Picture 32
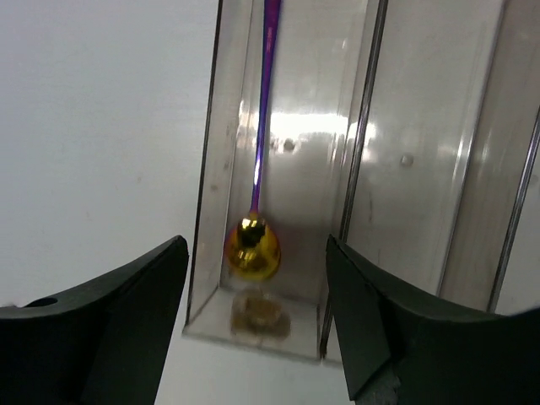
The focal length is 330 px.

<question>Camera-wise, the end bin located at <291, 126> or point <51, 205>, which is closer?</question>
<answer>the end bin located at <291, 126></answer>
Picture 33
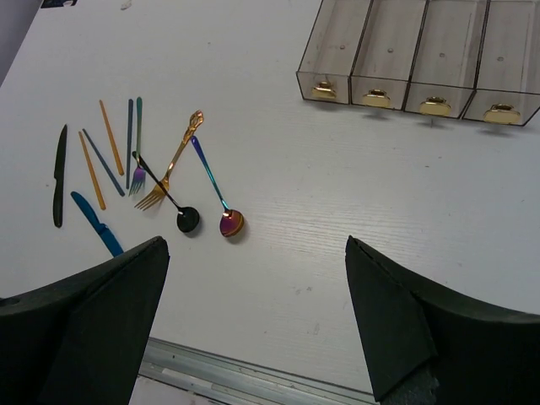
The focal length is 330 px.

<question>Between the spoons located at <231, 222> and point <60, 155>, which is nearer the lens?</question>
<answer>the spoons located at <231, 222></answer>
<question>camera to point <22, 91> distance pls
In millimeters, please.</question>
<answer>728 mm</answer>
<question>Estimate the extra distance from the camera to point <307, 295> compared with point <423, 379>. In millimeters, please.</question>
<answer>364 mm</answer>
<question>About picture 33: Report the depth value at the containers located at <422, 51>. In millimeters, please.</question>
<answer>513 mm</answer>
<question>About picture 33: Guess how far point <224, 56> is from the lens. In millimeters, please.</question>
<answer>613 mm</answer>
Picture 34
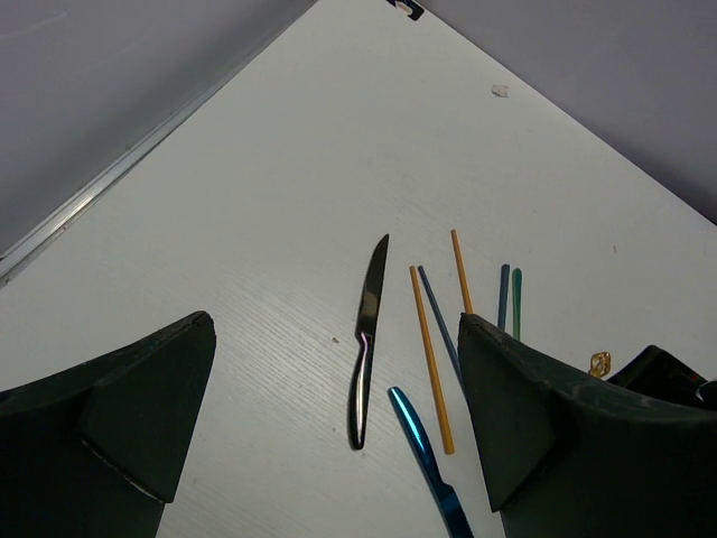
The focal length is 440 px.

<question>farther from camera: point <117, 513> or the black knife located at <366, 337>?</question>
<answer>the black knife located at <366, 337></answer>
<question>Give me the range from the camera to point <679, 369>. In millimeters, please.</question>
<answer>344 mm</answer>
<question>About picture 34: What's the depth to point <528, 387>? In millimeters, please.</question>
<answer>89 mm</answer>
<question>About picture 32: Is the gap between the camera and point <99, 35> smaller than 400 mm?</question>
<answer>yes</answer>
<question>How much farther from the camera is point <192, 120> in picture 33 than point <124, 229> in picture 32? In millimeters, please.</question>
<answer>326 mm</answer>
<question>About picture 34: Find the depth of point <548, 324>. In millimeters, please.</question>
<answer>498 mm</answer>
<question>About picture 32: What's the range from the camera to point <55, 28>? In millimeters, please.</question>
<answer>238 mm</answer>
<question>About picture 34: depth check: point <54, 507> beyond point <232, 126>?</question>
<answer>no</answer>
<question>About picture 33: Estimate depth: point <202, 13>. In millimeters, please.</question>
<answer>664 mm</answer>
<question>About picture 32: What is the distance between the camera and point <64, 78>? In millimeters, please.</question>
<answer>243 mm</answer>
